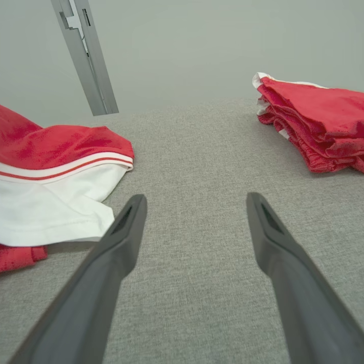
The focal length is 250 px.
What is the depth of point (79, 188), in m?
0.232
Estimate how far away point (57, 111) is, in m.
0.701
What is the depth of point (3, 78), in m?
0.634
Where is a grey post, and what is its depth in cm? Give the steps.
Location: (85, 56)
Edges: (72, 60), (101, 51)
Size in pixels = √((101 - 72)² + (60 - 51)²) = 30 px
Actual size ≈ 7.7 cm
Depth = focal length × actual size / size in pixels = 250 × 7.7 / 30 = 64.2 cm
